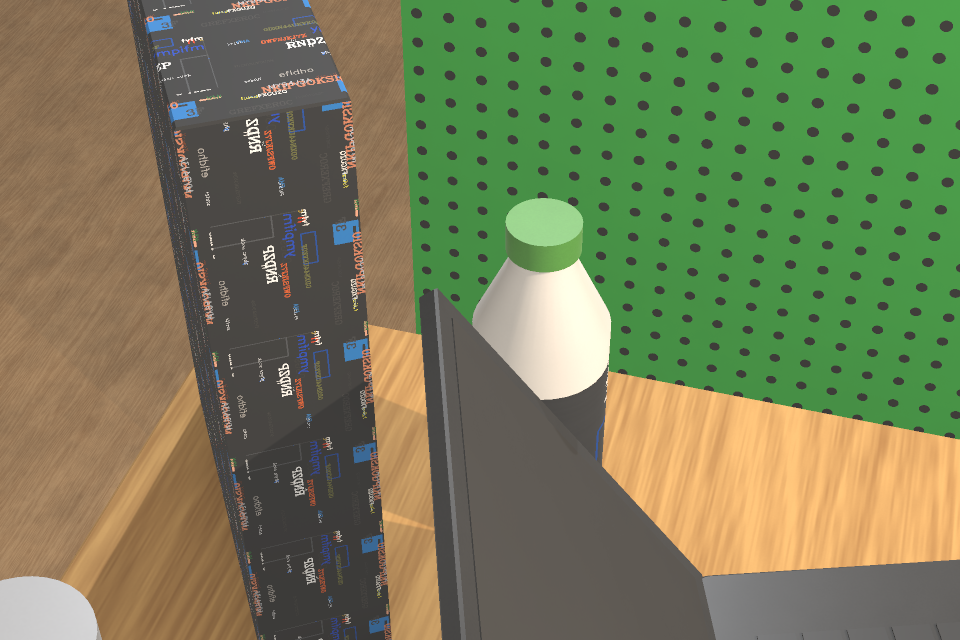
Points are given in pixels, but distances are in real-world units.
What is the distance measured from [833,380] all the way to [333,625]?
631mm

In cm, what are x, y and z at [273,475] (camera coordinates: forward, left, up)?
(54.6, 7.4, -5.6)

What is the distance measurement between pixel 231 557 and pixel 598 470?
0.604 ft

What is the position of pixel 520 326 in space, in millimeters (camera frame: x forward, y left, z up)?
(599, -16, -3)

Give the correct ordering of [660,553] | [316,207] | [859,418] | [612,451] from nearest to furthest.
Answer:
1. [316,207]
2. [660,553]
3. [612,451]
4. [859,418]

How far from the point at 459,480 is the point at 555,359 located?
13.4cm

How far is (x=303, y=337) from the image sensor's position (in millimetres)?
508

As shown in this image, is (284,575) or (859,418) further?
(859,418)

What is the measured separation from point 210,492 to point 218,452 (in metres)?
0.075

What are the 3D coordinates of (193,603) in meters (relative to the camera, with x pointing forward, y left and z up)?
(0.665, 0.125, -0.124)

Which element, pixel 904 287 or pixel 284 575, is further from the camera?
pixel 904 287

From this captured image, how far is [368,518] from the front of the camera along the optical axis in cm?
57.7

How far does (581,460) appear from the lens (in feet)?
1.934

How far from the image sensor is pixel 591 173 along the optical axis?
1086 mm

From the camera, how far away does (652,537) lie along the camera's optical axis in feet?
2.043

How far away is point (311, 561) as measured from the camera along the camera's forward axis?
0.583 metres

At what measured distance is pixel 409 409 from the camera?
75.3 centimetres

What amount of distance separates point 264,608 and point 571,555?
0.441 ft

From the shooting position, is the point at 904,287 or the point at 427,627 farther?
the point at 904,287

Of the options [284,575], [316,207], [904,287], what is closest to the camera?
[316,207]

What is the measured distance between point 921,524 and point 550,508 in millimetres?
241

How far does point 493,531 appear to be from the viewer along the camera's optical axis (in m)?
0.481

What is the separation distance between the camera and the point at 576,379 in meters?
0.611
